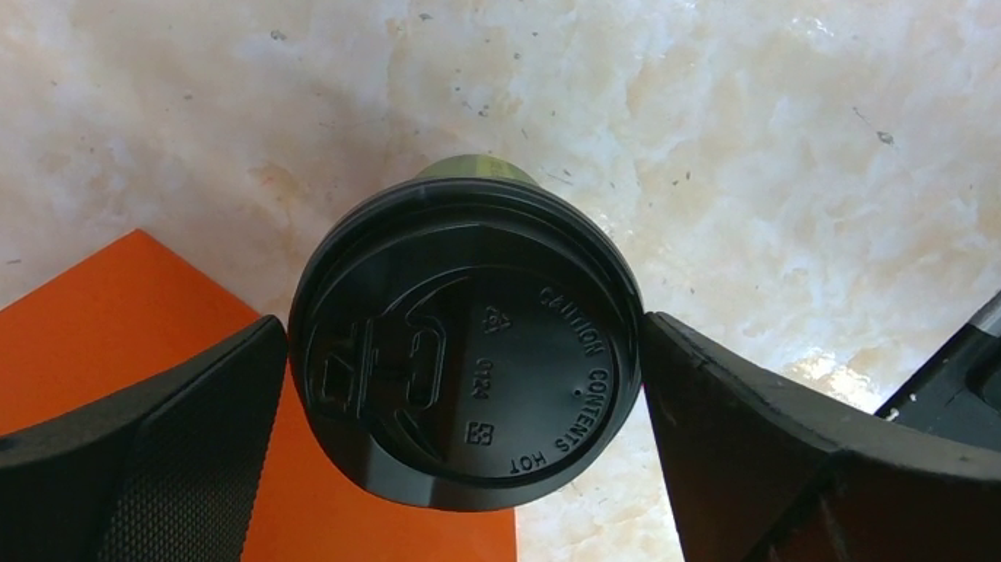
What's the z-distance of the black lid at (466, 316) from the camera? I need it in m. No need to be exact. ~0.14 metres
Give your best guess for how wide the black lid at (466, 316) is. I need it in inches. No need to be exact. ~3 inches
